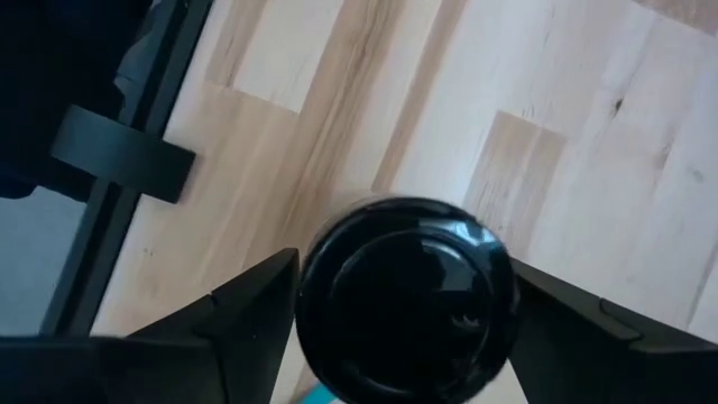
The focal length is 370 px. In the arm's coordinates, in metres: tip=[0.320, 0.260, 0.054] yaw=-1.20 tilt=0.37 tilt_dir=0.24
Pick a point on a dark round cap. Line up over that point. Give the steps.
Dark round cap: pixel (404, 297)
Spot straight below the gripper: (394, 265)
Error right in the image ≈ -0.004 m
Error up in the image ≈ 0.001 m
Image right, in the arm's axes = (cos(yaw), sin(yaw)) = (cos(-1.20), sin(-1.20)) = (0.362, -0.932)
Image up, in the arm's axes = (-sin(yaw), cos(yaw)) = (0.932, 0.362)
Move = error right * image right + error up * image up = -0.004 * (0.362, -0.932) + 0.001 * (0.932, 0.362) = (-0.001, 0.004) m
New position = tip + move = (0.320, 0.260) + (-0.001, 0.004) = (0.319, 0.264) m
Length of the move = sqrt((-0.001)^2 + 0.004^2) = 0.004 m
Already lined up (within 0.02 m)? 0.004 < 0.02, so yes
